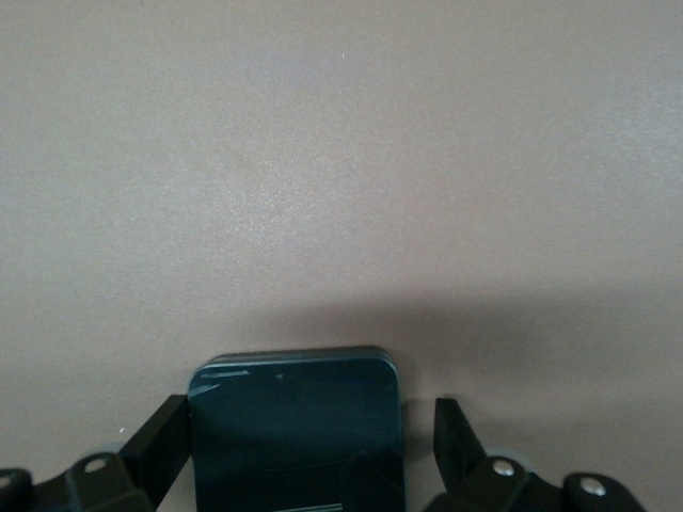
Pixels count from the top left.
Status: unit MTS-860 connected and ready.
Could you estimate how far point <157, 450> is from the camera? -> 12.2 cm
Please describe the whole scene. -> A dark, glossy object with rounded corners sits at the bottom of the view, between two black gripper fingers. Behind it is a plain beige-grey surface that is otherwise mostly empty, with a soft shadow to the right of the object.
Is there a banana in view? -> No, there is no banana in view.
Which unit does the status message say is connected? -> Unit MTS-860
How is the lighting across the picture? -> The lighting is dim and soft, with faint glare on parts of the pale surface.
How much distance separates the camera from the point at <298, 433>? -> 13.9 cm
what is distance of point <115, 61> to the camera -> 15.9 cm
